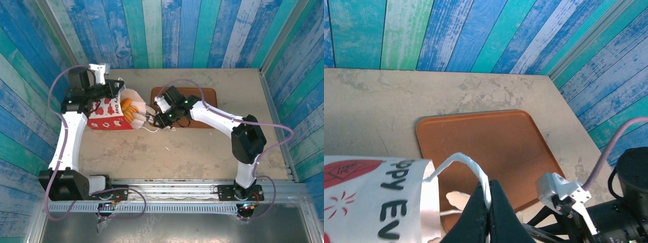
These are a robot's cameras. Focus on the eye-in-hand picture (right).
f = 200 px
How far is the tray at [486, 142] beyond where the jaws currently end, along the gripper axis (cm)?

36.8

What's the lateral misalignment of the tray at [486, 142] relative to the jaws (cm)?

left 0.4

